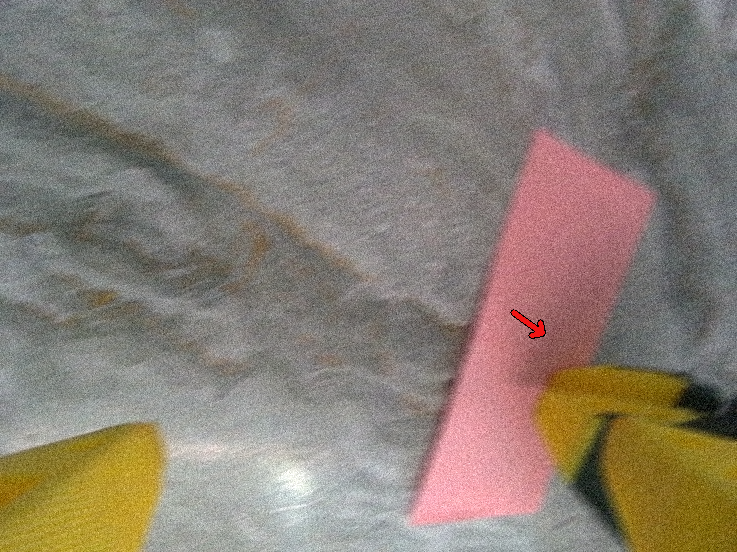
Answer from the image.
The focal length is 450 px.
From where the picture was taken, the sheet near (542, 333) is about 9 inches away.
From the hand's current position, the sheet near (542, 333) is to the right.
